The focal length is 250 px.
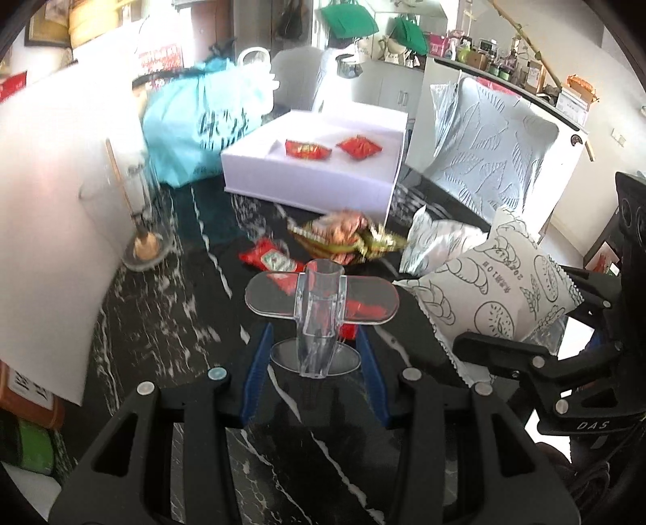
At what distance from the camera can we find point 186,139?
0.27 meters

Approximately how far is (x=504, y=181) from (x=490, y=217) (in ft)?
0.49

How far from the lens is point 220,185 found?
1.126 feet

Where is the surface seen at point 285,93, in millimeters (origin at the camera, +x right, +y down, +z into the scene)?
(-99, -542, 682)

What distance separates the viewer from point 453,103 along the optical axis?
118.2 centimetres

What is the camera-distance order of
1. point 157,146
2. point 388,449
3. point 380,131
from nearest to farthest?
point 388,449 < point 157,146 < point 380,131

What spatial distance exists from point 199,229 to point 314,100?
0.54 m

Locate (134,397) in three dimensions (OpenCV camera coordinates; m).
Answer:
(-0.059, 0.045, 0.056)

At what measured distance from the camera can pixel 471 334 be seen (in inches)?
4.06

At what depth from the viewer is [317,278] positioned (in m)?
0.12

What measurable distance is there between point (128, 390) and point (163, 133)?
12.18 inches

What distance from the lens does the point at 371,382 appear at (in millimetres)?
85

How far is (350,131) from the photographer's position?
0.42 m

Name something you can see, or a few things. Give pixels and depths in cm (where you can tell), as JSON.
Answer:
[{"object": "patterned cushion", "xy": [493, 145], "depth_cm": 66.7}, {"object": "red ketchup-style packet", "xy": [271, 259], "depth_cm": 24.1}, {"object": "colourful snack bag", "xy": [347, 236], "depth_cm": 22.0}, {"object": "white open box", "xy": [311, 182], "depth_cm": 27.5}, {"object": "wooden spoon", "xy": [145, 247], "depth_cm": 21.7}, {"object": "white board", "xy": [53, 202]}]

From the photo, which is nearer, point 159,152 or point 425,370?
point 425,370

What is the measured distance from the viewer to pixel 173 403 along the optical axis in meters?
0.06

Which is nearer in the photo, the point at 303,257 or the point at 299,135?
the point at 303,257

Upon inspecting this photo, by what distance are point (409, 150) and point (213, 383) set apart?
208.2 centimetres
